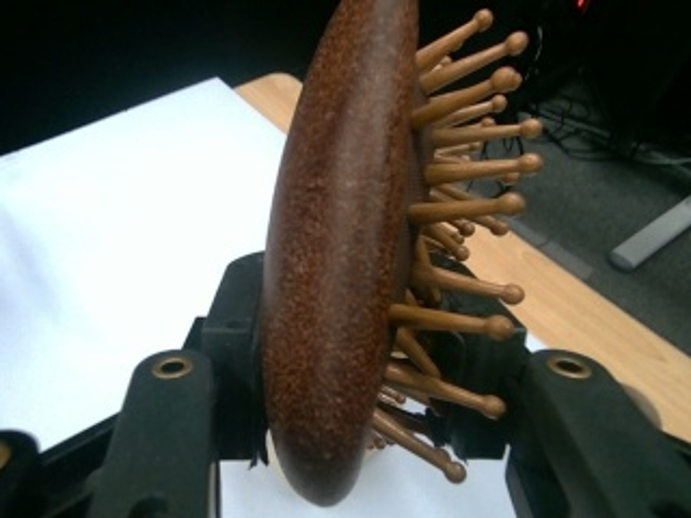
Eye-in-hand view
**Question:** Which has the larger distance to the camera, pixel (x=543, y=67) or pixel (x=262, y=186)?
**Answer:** pixel (x=543, y=67)

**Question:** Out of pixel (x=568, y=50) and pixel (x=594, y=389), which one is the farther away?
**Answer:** pixel (x=568, y=50)

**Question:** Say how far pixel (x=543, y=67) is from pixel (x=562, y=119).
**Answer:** approx. 20.1 cm

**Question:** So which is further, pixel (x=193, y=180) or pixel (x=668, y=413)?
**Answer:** pixel (x=193, y=180)

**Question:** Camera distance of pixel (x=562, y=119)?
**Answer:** approx. 180.2 cm

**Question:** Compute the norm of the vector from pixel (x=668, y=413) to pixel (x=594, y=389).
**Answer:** approx. 37.6 cm

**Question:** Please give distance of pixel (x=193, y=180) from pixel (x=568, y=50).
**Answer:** approx. 178.9 cm

